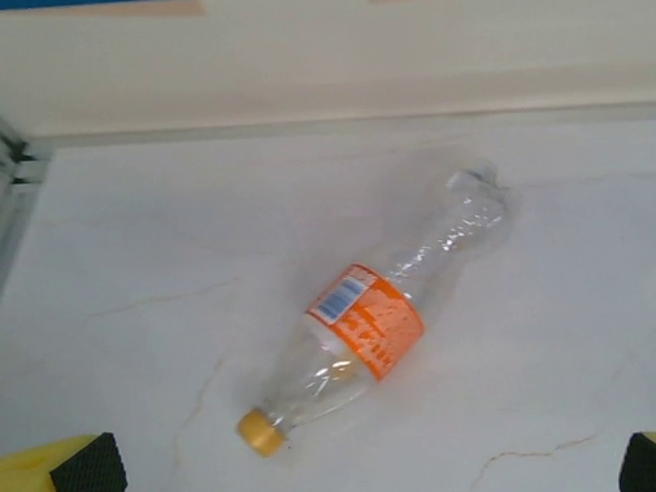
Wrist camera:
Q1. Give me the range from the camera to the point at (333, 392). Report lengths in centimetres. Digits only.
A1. 34.2

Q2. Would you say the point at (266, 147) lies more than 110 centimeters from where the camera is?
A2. No.

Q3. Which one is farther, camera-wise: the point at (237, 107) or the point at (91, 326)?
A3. point at (237, 107)

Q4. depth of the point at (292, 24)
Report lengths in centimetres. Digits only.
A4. 42.9

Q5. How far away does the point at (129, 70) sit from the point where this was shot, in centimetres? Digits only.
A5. 48.1

